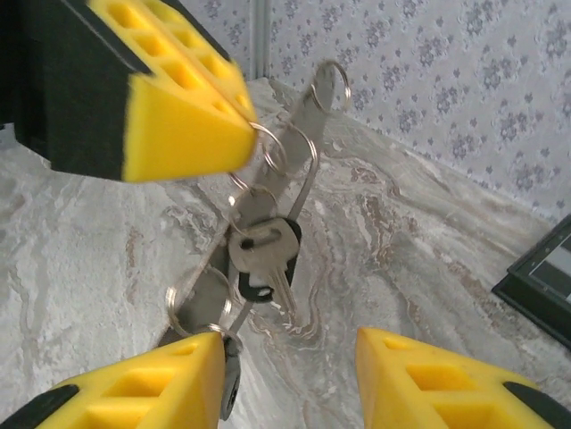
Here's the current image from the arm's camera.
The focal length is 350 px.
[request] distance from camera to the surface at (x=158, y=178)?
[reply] 10.9 centimetres
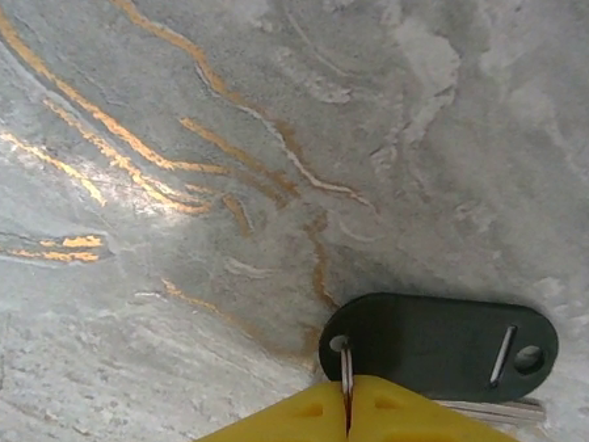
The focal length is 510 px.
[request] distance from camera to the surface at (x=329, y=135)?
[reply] 8.4 centimetres
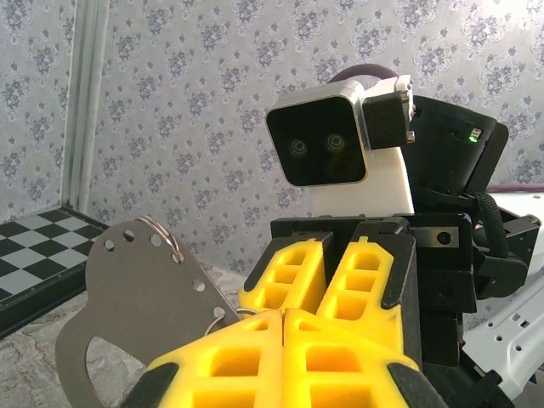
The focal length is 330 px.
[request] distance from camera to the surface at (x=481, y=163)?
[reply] 21.8 centimetres
